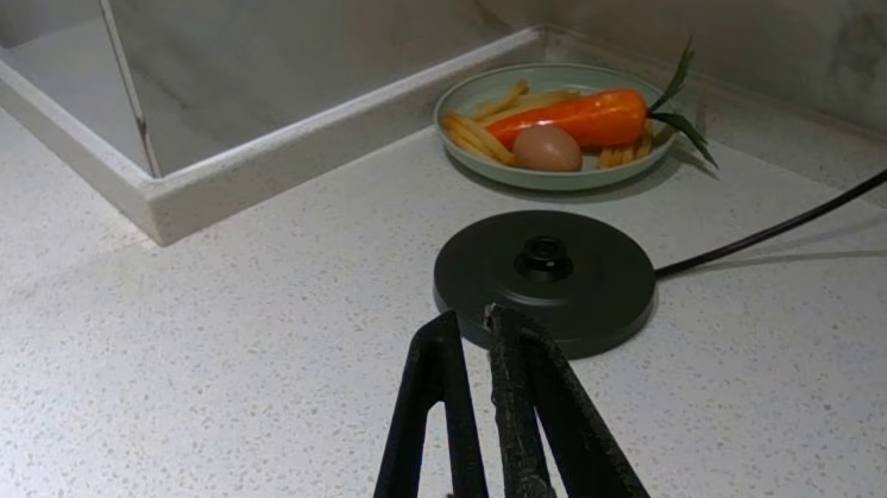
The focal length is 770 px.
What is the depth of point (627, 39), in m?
0.659
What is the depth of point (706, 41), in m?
0.603
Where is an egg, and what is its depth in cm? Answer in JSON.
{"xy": [548, 151], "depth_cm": 56.2}
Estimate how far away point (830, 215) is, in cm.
53.7
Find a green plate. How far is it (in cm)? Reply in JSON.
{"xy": [548, 76], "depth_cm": 65.6}
